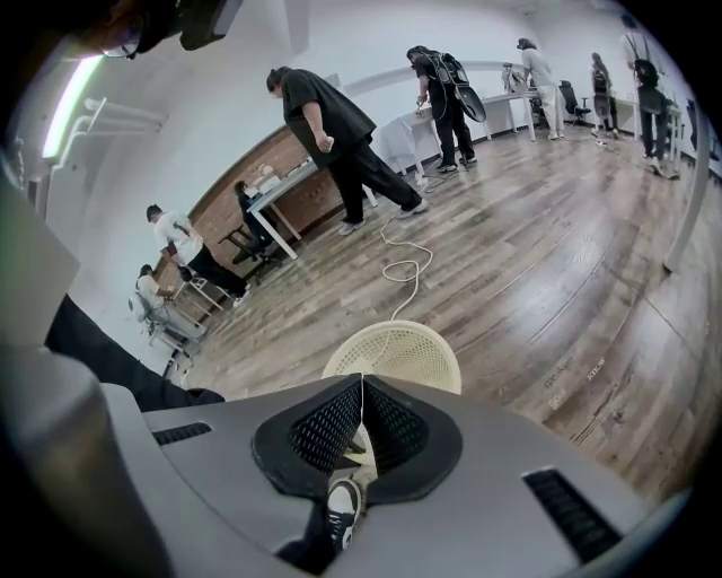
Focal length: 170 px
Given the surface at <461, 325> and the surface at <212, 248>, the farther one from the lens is the surface at <212, 248>.
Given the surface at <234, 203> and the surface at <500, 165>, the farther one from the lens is the surface at <234, 203>.
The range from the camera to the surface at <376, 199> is 1.99m.
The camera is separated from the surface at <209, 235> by 2.01m.
